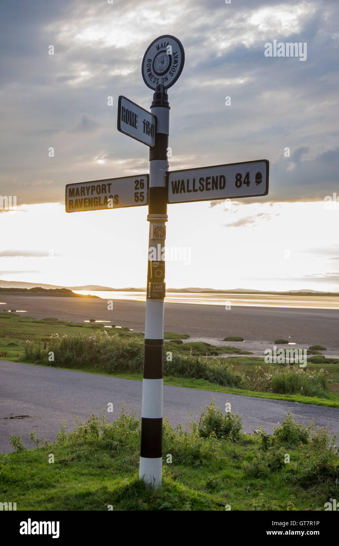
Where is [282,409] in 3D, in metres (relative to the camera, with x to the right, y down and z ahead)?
(2.50, 3.03, 10.15)

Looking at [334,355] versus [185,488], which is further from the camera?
[334,355]

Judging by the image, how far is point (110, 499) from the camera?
4688 mm

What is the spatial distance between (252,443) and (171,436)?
4.47ft

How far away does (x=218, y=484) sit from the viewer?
5.36m

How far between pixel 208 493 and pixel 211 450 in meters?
1.16

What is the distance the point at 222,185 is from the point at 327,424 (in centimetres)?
617

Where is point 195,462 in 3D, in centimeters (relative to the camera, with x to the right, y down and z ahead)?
(34, 250, 604)

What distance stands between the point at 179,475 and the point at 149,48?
5.10m

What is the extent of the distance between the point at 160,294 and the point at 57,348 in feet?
44.5

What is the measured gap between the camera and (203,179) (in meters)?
4.82

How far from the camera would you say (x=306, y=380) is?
46.8 ft

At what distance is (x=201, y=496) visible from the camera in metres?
4.87

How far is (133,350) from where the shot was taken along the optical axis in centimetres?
1609

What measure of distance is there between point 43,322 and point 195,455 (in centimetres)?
4481

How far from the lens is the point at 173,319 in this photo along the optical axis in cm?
5941

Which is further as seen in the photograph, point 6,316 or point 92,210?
point 6,316

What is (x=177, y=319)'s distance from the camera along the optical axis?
192 ft

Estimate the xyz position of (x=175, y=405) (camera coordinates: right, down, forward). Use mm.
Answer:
(130, 2944, 10148)
